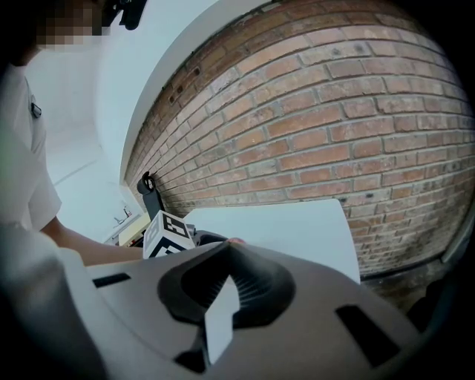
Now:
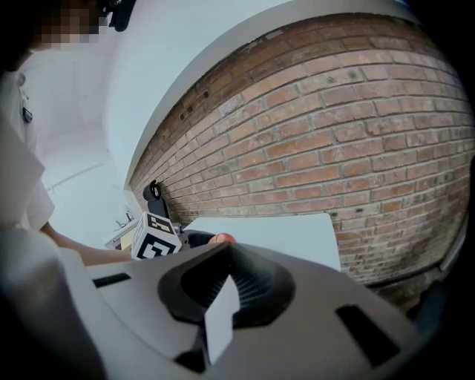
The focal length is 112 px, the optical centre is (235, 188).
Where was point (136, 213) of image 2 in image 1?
[134, 208]
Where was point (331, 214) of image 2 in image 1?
[340, 199]
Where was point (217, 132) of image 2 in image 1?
[211, 111]
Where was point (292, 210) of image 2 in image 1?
[297, 196]
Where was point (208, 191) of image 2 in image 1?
[204, 178]
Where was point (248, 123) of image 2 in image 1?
[245, 98]
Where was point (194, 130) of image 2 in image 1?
[184, 112]
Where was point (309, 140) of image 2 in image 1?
[316, 115]
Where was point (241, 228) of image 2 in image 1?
[241, 217]
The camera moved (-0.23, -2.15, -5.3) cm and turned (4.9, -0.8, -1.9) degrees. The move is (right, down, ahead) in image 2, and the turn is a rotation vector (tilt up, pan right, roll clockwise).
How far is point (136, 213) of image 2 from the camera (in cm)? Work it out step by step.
In image 1: (134, 208)
Lens distortion: too large to triangulate
Depth ≈ 170.9 cm
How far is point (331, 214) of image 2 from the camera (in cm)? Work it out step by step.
In image 1: (340, 199)
Lens distortion: too large to triangulate
Depth ≈ 35.3 cm
